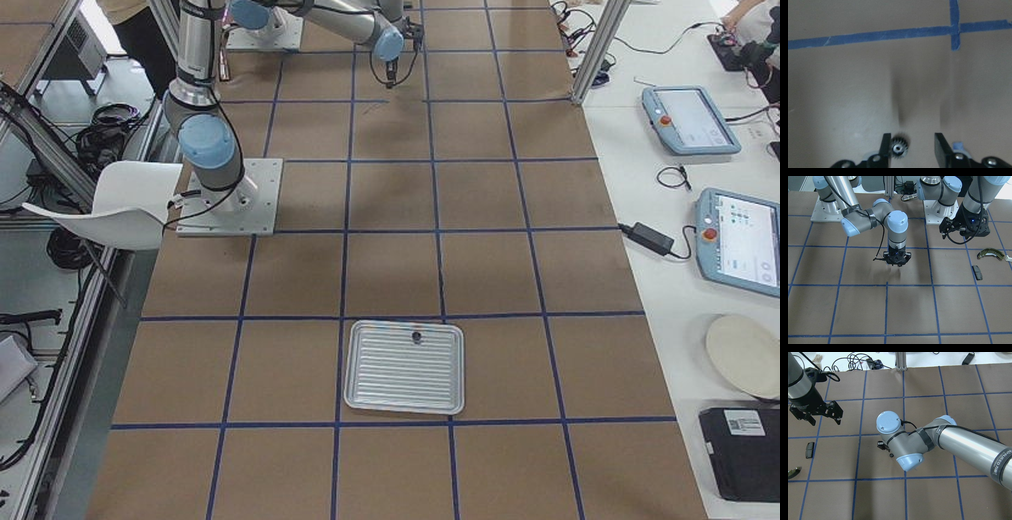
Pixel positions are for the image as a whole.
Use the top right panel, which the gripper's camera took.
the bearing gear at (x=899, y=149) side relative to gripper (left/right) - Left
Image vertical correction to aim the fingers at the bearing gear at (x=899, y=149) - Down
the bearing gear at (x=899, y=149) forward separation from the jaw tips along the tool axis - 2.4cm
